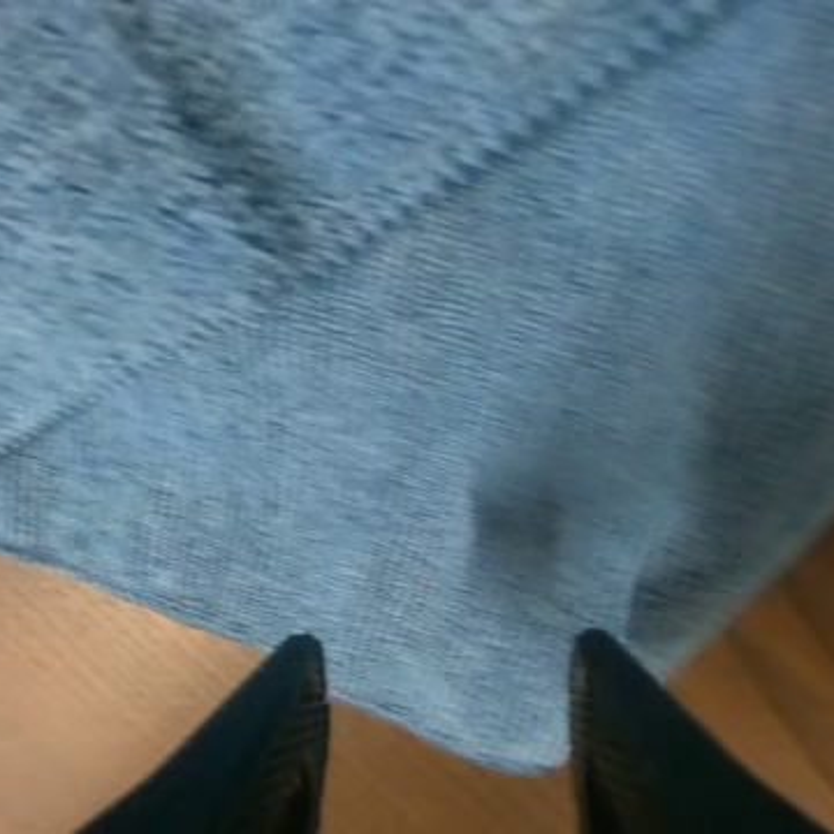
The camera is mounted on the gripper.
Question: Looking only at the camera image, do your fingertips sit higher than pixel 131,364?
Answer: No.

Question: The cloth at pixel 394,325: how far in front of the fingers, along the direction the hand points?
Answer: Approximately 3.9 centimetres.

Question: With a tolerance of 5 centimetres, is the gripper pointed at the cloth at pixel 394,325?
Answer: yes

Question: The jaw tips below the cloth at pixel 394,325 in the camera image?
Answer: Yes.

